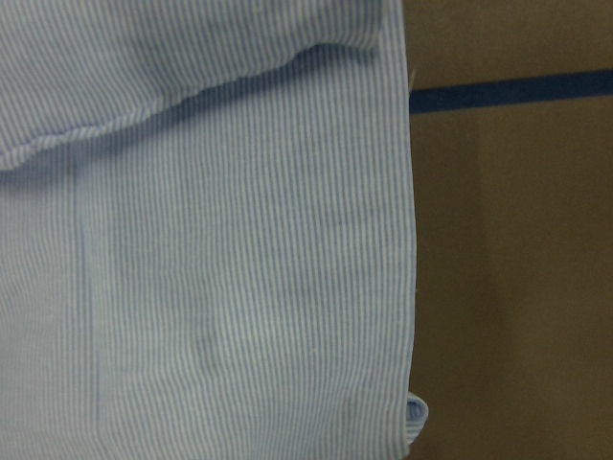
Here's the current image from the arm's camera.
**is the camera less than 7.9 cm away from pixel (x=299, y=184)**
no

**How far apart, point to point, are pixel (x=375, y=94) and pixel (x=363, y=405)?**
13 cm

**Let me know whether pixel (x=162, y=424) is farther from the camera than 50 cm.**
no

**Find the depth of pixel (x=492, y=377).**
20 cm

**depth check: pixel (x=87, y=366) vs pixel (x=375, y=94), which is farther**
pixel (x=87, y=366)

**How far is pixel (x=492, y=377) to pixel (x=529, y=237)?**
6 cm

**Camera-to-pixel (x=363, y=405) range?**
18 cm

